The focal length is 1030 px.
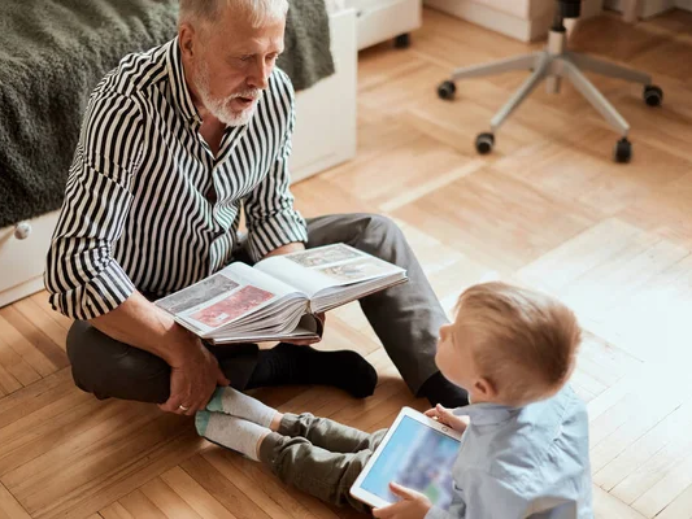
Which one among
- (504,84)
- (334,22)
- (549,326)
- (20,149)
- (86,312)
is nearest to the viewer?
(549,326)

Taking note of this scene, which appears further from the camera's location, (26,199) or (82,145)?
(26,199)

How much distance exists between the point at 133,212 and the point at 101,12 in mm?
633

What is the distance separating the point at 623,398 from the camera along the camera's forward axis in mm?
1945

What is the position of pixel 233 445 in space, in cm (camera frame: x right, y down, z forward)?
(-20, 32, 179)

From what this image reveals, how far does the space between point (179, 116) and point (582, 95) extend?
163cm

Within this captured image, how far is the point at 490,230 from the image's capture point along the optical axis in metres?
2.46

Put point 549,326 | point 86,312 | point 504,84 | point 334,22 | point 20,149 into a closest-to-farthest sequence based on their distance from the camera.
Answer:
1. point 549,326
2. point 86,312
3. point 20,149
4. point 334,22
5. point 504,84

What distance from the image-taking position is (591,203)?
8.35 feet

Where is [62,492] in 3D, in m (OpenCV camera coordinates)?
(-0.49, 0.40, 1.76)

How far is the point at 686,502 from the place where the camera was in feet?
5.67

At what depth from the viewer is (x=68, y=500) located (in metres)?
1.74

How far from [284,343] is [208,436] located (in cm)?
27

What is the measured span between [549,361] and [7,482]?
3.28ft

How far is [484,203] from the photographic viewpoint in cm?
256

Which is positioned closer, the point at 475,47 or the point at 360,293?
the point at 360,293

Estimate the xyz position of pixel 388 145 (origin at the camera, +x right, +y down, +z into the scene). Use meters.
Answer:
(0.12, -0.31, 2.81)

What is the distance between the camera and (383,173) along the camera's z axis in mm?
2689

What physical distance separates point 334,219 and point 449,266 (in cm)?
39

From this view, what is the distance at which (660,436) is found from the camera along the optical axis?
1.86 meters

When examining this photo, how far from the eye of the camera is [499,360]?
1.34m

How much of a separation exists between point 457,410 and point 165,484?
554 millimetres

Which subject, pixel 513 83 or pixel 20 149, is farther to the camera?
pixel 513 83
